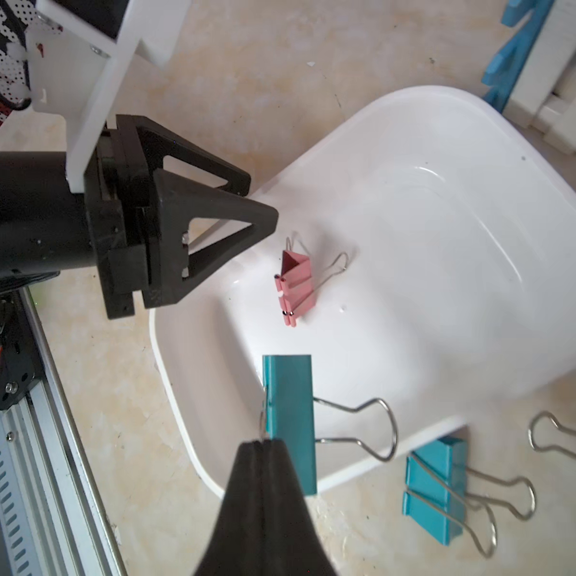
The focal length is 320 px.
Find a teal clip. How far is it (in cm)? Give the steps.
Position in the image: (436, 498)
Opposite edges: (437, 540), (479, 472)
Apparent size = sqrt((479 - 437)**2 + (540 - 472)**2) = 80 px
Physical size ~ 4.8 cm
Depth = focal length * physical size / apparent size = 320 * 4.8 / 80 = 19.2 cm
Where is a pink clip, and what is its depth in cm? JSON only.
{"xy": [295, 279], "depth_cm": 21.9}
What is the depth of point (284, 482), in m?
0.078
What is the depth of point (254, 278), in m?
0.275
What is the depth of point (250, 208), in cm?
18.2
